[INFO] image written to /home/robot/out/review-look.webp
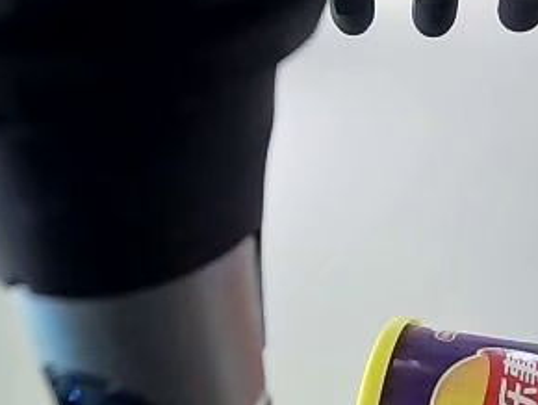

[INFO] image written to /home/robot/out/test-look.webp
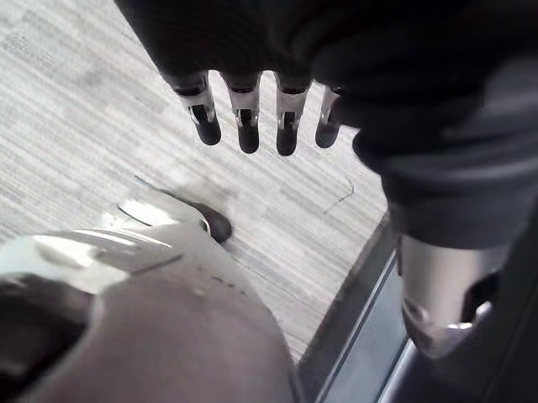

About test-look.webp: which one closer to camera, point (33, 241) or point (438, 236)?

point (438, 236)

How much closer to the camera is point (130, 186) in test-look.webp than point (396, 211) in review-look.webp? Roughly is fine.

675mm

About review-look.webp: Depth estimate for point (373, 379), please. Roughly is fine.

approximately 170mm

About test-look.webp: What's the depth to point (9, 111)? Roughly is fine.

approximately 497mm

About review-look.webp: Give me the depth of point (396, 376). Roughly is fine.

approximately 169mm

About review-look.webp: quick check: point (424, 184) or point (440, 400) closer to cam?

point (440, 400)

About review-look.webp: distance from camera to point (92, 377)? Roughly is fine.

approximately 74mm

